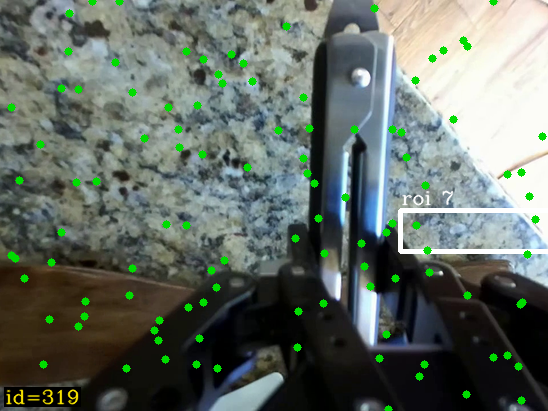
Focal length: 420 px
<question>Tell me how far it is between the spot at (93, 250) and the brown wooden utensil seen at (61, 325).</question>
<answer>4.2 centimeters</answer>
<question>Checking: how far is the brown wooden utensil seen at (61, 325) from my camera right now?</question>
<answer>21.5 centimeters</answer>
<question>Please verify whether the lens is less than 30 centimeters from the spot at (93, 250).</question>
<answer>yes</answer>
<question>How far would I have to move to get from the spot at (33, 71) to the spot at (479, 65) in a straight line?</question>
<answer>122.7 centimeters</answer>
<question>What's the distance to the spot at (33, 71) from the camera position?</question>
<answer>19.1 centimeters</answer>
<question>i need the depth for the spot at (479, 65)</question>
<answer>116.5 centimeters</answer>
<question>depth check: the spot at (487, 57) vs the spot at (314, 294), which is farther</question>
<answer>the spot at (487, 57)</answer>
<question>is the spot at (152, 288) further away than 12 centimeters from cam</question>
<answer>yes</answer>
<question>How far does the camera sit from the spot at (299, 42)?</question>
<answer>20.8 centimeters</answer>
